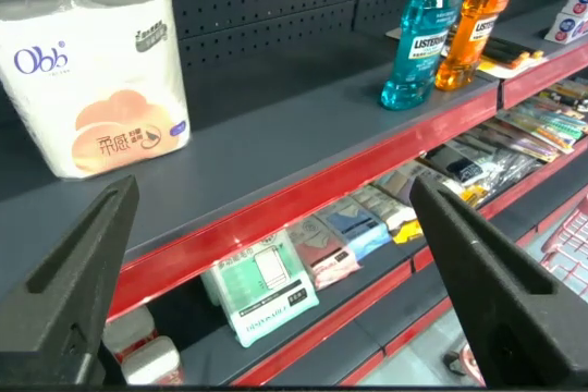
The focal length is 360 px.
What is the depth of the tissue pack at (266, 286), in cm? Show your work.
Real span: about 18.0 cm
Endpoints: (223, 309), (303, 268)
Apparent span = sqrt((303 - 223)^2 + (309 - 268)^2) = 90 px
Depth = focal length * real span / apparent span = 360 * 18.0 / 90 = 72.0 cm
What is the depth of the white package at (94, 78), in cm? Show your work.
Real span: about 16.2 cm
Endpoints: (6, 92), (180, 66)
Apparent span = sqrt((180 - 6)^2 + (92 - 66)^2) = 176 px
Depth = focal length * real span / apparent span = 360 * 16.2 / 176 = 33.1 cm
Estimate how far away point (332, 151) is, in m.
0.41
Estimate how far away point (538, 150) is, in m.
1.07
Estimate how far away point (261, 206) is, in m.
0.36
